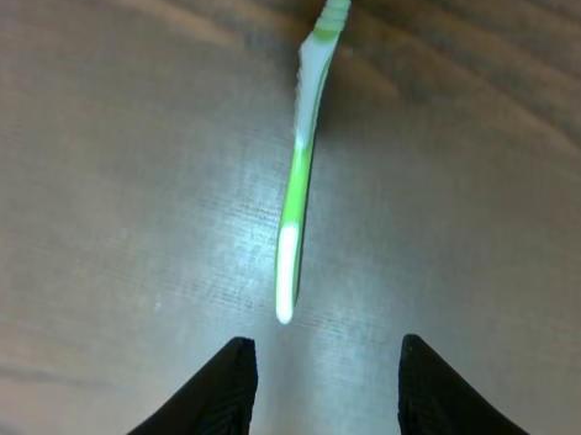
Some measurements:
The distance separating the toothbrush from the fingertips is 97 millimetres.
